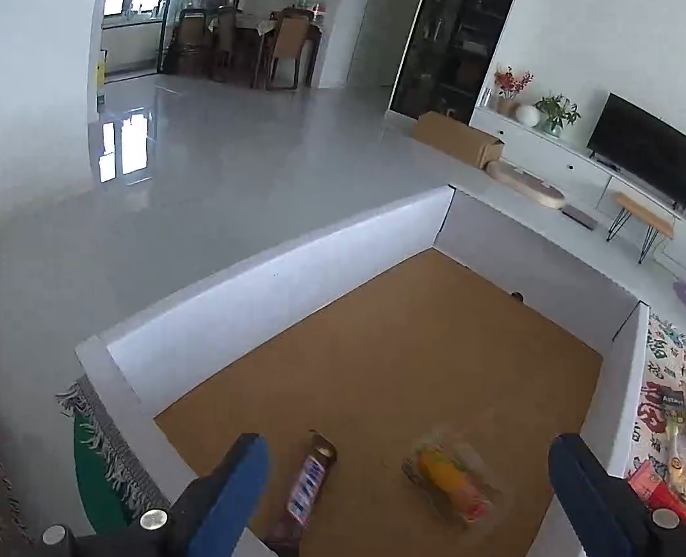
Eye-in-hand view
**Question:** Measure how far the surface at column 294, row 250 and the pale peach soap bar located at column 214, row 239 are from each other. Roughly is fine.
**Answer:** not in this picture

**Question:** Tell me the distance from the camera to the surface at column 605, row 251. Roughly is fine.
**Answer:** 204cm

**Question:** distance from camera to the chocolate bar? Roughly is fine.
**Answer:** 25cm

